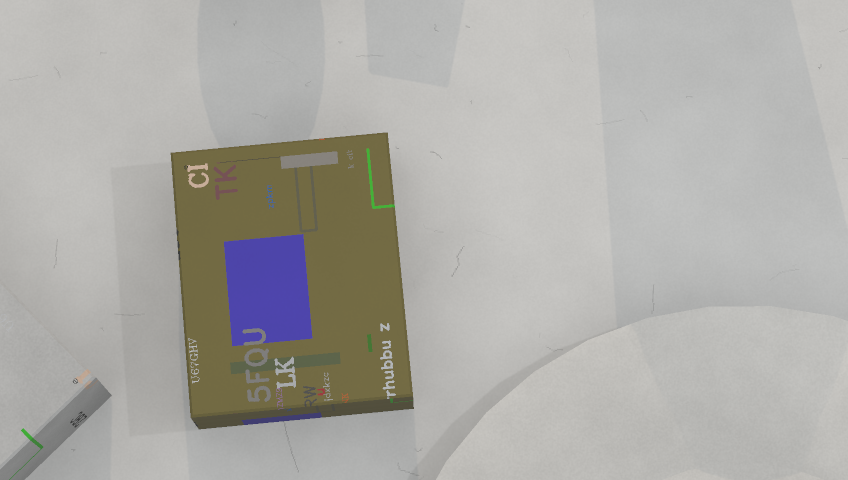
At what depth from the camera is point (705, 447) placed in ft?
2.534

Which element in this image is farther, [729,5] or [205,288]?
[729,5]

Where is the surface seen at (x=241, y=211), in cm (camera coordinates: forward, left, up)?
(76.7, 5.9, 0.9)

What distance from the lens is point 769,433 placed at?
772 mm

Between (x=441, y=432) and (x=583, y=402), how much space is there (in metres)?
0.049

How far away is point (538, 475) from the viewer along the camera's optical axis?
2.510 feet

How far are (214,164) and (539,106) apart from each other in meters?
0.115

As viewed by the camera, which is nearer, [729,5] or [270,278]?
[270,278]

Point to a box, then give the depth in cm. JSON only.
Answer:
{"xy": [291, 281], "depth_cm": 76.2}

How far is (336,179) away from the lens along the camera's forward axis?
76.9 cm

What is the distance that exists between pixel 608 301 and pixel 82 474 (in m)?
0.184

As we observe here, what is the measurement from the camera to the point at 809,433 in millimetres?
771

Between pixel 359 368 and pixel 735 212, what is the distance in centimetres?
14.1

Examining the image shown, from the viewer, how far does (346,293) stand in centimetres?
76.1

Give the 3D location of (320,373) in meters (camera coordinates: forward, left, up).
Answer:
(0.755, 0.033, -0.043)

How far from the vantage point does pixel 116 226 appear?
79.6 centimetres

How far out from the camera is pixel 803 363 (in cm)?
77.0
